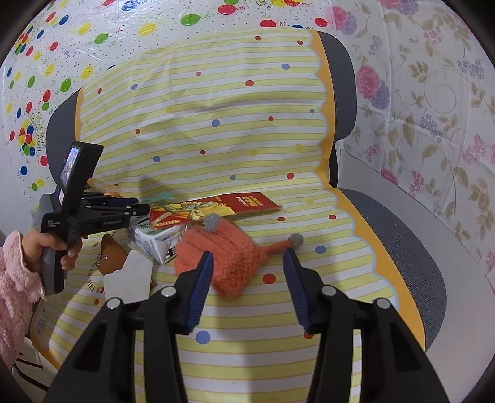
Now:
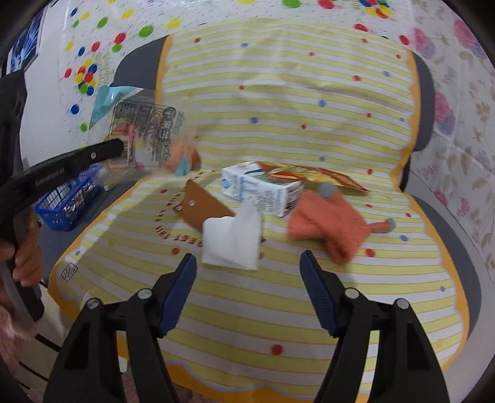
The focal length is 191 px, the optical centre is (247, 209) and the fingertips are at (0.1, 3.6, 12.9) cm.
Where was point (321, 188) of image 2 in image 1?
[205, 223]
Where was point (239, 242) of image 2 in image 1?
[131, 290]
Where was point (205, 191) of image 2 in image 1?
[117, 243]
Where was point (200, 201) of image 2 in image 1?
[111, 254]
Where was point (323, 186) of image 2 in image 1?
[205, 220]
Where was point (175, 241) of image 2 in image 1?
[97, 292]
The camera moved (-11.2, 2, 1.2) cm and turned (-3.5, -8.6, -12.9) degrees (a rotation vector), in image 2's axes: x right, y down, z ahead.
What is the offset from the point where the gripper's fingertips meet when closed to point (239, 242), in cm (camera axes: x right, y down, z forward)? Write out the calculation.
Match in image 1: (131, 290)
Lens distortion: too large to triangulate
Depth ≈ 18.4 cm
Right of the camera = (x − centre x) × depth ÷ focal length = (239 − 247) × 18.4 ÷ 191 = -0.8 cm
Down from the camera = (y − centre y) × depth ÷ focal length = (242 − 209) × 18.4 ÷ 191 = 3.2 cm
From the fingertips = (right, down, depth) − fingertips = (-0.8, 3.2, 18.4) − (0.1, 3.6, 12.9) = (-0.9, -0.4, 5.5) cm
Between the fingers? no
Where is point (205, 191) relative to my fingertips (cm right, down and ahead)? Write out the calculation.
Match in image 1: (117, 243)
Lens distortion: too large to triangulate
Depth ≈ 25.5 cm
Right of the camera = (x − centre x) × depth ÷ focal length = (205 − 247) × 25.5 ÷ 191 = -5.6 cm
Down from the camera = (y − centre y) × depth ÷ focal length = (191 − 209) × 25.5 ÷ 191 = -2.4 cm
From the fingertips = (right, down, depth) − fingertips = (-5.6, -2.4, 25.5) − (0.1, 3.6, 12.9) = (-5.7, -6.0, 12.6) cm
Between the fingers? no
